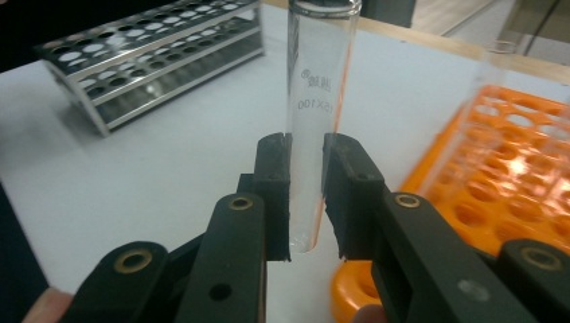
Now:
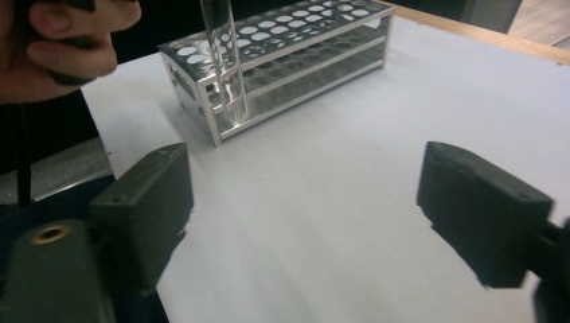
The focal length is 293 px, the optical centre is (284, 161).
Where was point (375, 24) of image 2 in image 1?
[250, 16]
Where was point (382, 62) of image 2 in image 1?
[262, 49]
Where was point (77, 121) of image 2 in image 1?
out of view
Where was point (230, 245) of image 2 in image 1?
[111, 214]
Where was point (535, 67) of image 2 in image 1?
[386, 45]
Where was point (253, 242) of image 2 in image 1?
[132, 209]
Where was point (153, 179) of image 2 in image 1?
on the gripper
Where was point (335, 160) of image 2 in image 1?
[212, 135]
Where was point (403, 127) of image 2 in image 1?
[274, 101]
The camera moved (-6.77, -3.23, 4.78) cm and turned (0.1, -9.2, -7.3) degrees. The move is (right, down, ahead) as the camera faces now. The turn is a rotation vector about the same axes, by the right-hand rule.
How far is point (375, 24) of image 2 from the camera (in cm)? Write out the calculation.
In image 1: (250, 16)
Lens distortion: small
Corrected for the turn = (250, 16) rotated by (-0.1, 9.2, 7.3) degrees = (316, 17)
Parallax in x = 316 - 375 = -59 px
Pixels from centre = 316 - 284 = 32 px
Depth = (focal length * move right - pixels from centre * move ahead) / parallax = (293 * (-6.77) - 32 * 4.78) / (-59) = (-1983.61 - 152.96) / (-59) = -2136.57 / (-59) = 36.2 cm
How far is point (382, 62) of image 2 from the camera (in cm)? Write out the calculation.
In image 1: (262, 49)
Lens distortion: small
Corrected for the turn = (262, 49) rotated by (-0.1, 9.2, 7.3) degrees = (323, 50)
Parallax in x = 323 - 382 = -59 px
Pixels from centre = 323 - 284 = 39 px
Depth = (focal length * move right - pixels from centre * move ahead) / parallax = (293 * (-6.77) - 39 * 4.78) / (-59) = (-1983.61 - 186.42) / (-59) = -2170.03 / (-59) = 36.8 cm
